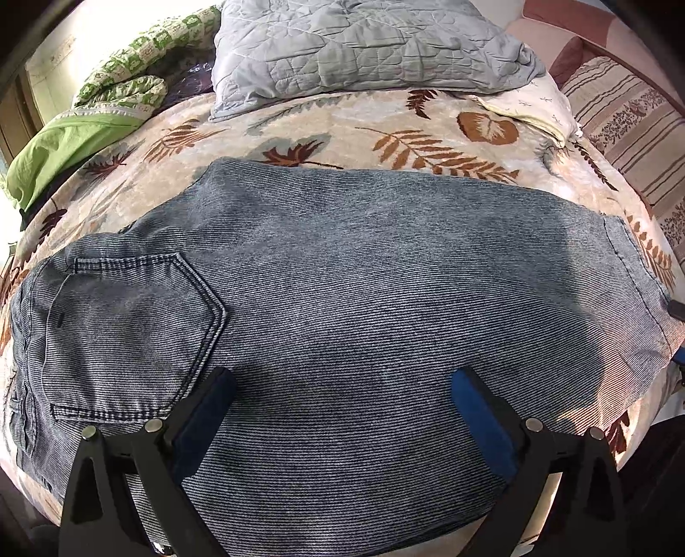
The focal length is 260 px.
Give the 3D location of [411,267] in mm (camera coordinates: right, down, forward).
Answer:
(35, -13, 127)

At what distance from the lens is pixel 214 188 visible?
0.511ft

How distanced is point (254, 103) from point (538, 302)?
46.0cm

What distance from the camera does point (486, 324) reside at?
0.359 ft

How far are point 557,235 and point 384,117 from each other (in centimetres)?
26.7

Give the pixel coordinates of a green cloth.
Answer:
(64, 146)

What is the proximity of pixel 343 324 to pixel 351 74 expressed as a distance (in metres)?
0.422

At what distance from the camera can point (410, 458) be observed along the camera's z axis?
0.281 feet

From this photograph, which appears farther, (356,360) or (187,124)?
(187,124)

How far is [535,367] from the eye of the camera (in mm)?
96

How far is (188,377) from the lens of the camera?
0.346ft

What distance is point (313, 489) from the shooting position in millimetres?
81

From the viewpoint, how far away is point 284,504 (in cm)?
7.6

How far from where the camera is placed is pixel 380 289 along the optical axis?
4.78 inches

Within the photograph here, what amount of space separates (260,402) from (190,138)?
0.394 meters

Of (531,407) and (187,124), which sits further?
(187,124)

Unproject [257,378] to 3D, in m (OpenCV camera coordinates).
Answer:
(-0.036, 0.036, 0.106)

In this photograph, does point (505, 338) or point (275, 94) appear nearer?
point (505, 338)

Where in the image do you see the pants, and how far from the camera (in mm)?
[342,274], 127 mm

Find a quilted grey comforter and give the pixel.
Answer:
(359,46)
